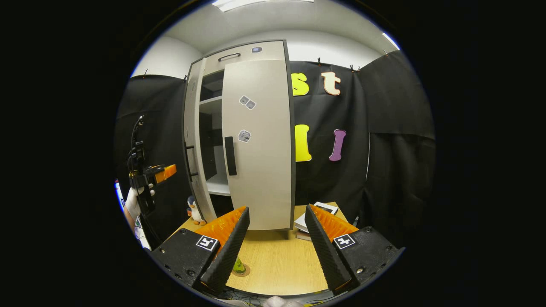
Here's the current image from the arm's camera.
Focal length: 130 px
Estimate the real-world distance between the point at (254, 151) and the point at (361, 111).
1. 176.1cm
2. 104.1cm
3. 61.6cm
2
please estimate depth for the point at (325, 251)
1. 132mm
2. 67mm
2
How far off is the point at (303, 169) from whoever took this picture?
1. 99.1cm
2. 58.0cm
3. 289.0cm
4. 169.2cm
1
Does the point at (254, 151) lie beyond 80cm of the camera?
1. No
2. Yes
1
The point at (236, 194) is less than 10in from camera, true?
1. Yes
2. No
2
